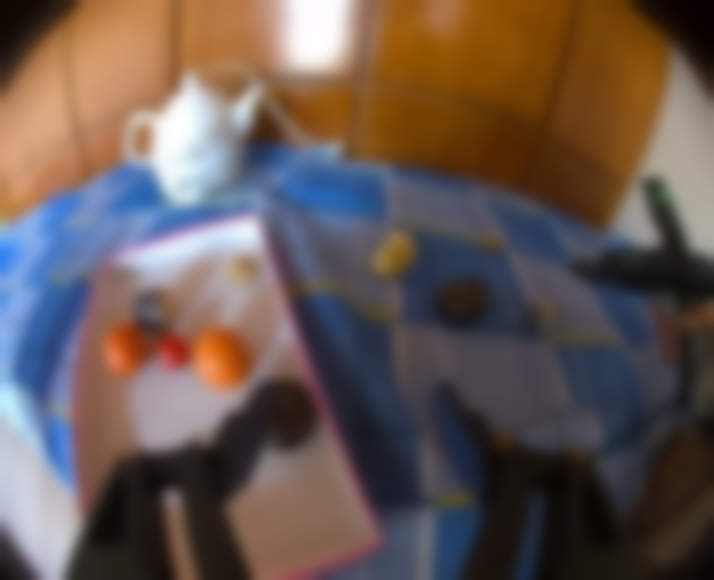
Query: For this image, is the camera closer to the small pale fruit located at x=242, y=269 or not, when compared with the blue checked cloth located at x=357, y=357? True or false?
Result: false
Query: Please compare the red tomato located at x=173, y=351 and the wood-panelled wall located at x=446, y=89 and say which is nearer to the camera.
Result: the red tomato
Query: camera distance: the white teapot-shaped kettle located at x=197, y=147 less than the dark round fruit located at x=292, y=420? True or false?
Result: false
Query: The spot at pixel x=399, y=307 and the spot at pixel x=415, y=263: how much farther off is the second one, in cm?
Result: about 4.5 cm
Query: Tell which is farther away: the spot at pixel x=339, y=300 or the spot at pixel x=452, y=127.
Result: the spot at pixel x=452, y=127
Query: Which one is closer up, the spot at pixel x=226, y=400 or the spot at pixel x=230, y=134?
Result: the spot at pixel x=226, y=400
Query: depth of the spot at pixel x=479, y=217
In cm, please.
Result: about 38.4 cm
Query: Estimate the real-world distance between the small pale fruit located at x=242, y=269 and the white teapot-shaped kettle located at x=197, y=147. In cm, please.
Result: about 22.5 cm
